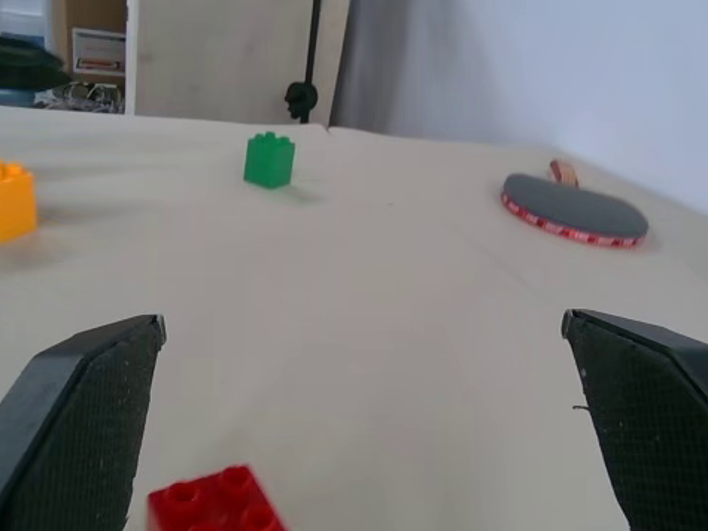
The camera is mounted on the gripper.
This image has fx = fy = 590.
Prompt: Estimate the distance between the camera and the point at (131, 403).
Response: 3.4 inches

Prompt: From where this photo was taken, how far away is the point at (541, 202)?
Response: 23.5 inches

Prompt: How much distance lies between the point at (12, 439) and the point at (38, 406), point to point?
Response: 0.2 inches

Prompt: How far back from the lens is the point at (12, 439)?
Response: 2.4 inches

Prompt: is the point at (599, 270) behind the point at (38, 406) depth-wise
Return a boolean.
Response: True

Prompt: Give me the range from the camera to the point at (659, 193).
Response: 31.0 inches

